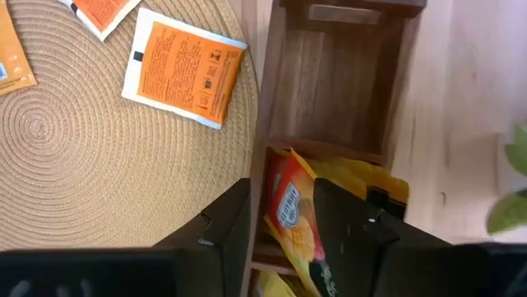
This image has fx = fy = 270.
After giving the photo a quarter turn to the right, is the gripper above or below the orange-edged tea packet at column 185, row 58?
below
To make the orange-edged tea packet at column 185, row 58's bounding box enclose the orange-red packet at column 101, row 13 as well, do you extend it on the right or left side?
left
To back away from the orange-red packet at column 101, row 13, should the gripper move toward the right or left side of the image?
right
